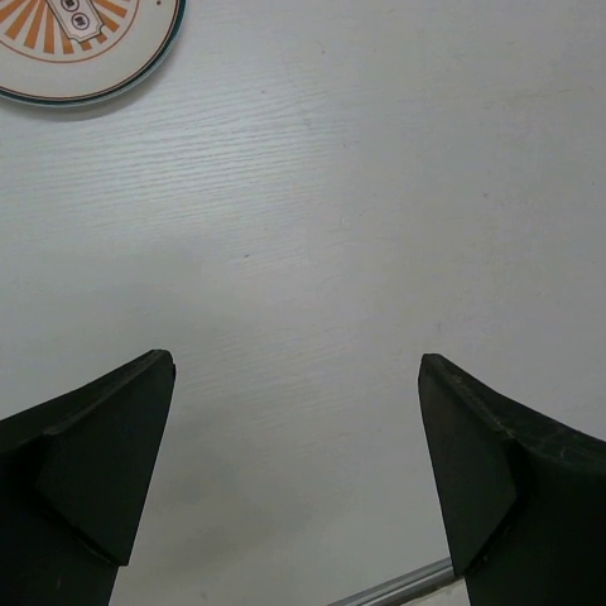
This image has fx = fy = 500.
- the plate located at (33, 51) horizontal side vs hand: left
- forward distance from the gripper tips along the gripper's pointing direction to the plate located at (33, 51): 25.5 centimeters
